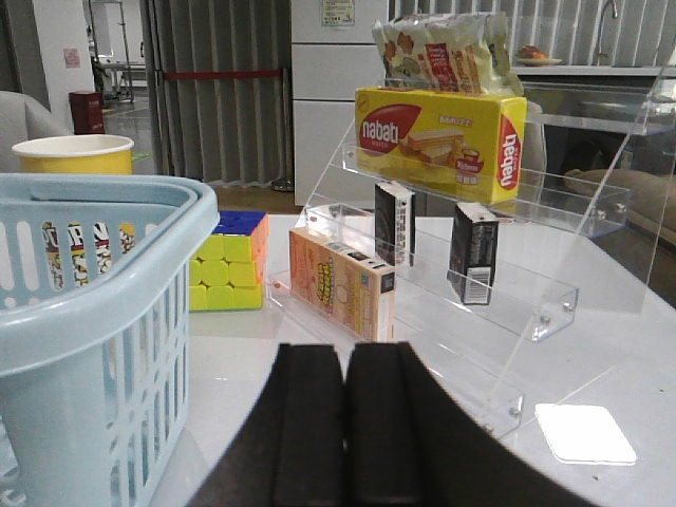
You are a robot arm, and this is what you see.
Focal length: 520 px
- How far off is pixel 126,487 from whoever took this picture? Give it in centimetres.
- 27.9 cm
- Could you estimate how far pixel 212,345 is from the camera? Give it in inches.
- 20.3 in
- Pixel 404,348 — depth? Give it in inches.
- 4.4 in
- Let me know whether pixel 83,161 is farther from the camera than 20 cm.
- yes
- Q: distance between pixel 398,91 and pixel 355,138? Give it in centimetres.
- 8.5 cm
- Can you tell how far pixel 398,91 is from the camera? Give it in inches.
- 20.7 in
